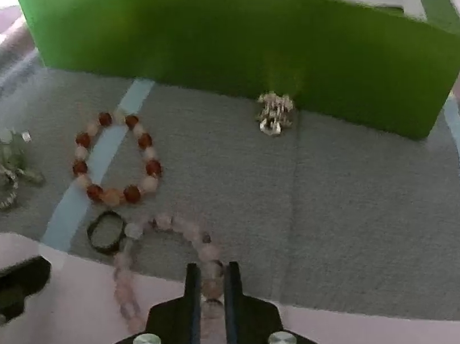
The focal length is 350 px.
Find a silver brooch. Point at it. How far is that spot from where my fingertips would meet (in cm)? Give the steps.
Where the fingertips would meet: pixel (217, 282), depth ≈ 12.9 cm
Silver brooch: pixel (274, 117), depth ≈ 18.2 cm
Ahead = object depth - fingertip depth = 18.2 - 12.9 = 5.3 cm
Right of the fingertips ≈ 3.1 cm
Down from the fingertips ≈ -7.3 cm
Total distance = √(ahead² + right² + down²) = √(5.3² + 3.1² + (-7.3)²) = 9.5 cm
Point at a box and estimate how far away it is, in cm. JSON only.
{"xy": [340, 19], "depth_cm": 14.0}
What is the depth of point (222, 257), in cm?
14.6
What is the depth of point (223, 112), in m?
0.197
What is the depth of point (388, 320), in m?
0.125
